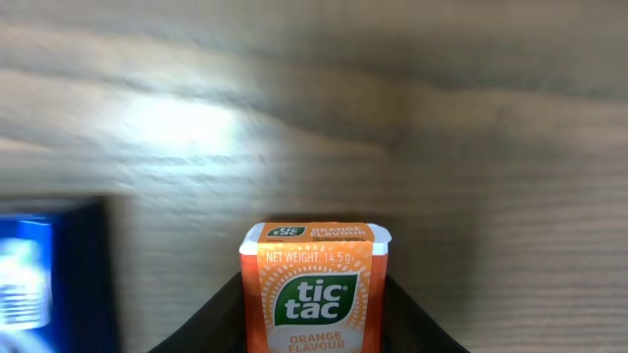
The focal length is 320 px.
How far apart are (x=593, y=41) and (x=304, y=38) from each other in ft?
0.31

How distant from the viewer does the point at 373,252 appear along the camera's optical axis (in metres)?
0.08

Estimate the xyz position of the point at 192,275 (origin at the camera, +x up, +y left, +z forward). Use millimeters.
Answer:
(-32, 38, 105)

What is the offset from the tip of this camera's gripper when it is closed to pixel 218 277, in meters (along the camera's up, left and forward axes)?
(0.002, 0.030, 0.010)

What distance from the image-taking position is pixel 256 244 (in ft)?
0.25

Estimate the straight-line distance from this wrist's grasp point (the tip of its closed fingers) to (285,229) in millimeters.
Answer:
24

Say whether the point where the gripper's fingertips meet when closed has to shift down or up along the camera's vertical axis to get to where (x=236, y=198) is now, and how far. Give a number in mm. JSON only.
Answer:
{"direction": "up", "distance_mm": 29}

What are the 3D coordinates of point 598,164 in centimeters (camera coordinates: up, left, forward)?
(0.5, -10.0, 10.9)

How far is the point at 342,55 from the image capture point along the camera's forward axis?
0.319 feet

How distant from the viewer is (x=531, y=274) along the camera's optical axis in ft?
0.37

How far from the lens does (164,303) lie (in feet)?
0.35

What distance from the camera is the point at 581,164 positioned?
0.11 meters

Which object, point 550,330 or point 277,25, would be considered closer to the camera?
point 277,25

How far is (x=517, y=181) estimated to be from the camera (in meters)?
0.11

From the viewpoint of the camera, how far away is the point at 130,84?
95mm

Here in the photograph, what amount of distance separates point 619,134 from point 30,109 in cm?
18.9

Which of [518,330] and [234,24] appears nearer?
[234,24]

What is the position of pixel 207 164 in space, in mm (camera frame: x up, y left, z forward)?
(4, 31, 100)

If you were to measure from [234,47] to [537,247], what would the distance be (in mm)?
123

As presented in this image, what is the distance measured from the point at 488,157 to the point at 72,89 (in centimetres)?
13.2

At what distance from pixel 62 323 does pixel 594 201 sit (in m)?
0.17

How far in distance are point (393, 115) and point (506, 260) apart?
0.07 m

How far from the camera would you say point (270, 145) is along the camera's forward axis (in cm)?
10.0

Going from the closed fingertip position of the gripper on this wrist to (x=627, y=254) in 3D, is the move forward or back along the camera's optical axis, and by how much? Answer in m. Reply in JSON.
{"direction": "forward", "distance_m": 0.019}
